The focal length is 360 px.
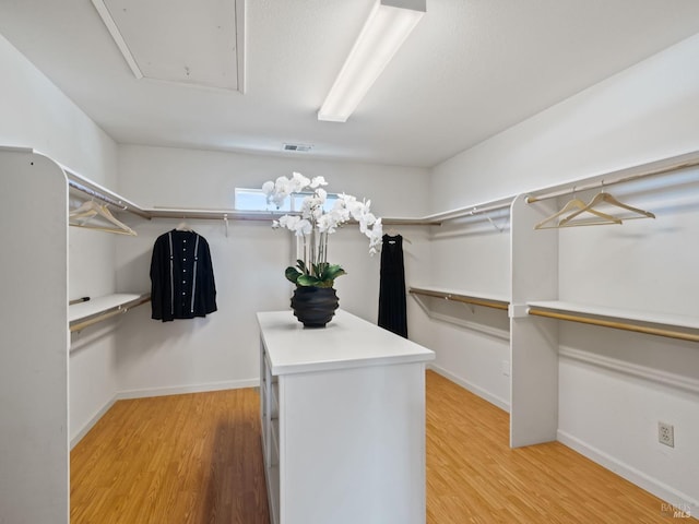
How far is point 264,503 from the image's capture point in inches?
77.4

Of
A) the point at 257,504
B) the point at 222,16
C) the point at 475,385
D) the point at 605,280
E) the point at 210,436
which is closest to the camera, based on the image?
the point at 222,16

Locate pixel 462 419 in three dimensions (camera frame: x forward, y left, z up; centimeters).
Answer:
(300, -95, -133)

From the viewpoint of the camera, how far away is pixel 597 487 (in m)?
2.09

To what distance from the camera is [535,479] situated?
2154mm

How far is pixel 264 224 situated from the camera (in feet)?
12.7

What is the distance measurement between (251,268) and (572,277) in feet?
9.71

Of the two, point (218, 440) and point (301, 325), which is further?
point (218, 440)

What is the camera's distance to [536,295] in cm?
258

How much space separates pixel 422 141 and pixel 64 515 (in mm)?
3582

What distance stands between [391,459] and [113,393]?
316 centimetres

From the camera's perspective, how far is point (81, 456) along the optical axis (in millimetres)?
2447

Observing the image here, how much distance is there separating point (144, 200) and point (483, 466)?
147 inches

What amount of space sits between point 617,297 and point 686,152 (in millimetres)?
956

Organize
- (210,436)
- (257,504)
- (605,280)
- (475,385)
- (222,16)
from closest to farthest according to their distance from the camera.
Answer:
(222,16)
(257,504)
(605,280)
(210,436)
(475,385)

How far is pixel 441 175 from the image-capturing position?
4273mm

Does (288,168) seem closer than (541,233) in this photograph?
No

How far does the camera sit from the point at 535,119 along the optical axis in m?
2.87

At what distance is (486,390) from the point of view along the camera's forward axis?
11.3 feet

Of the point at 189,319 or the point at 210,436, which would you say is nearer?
the point at 210,436

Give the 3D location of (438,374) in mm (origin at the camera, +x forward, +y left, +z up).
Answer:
(4211, -1052, -1336)

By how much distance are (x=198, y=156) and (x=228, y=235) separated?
87cm

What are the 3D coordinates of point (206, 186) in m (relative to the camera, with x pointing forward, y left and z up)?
(3.76, 1.50, 0.80)
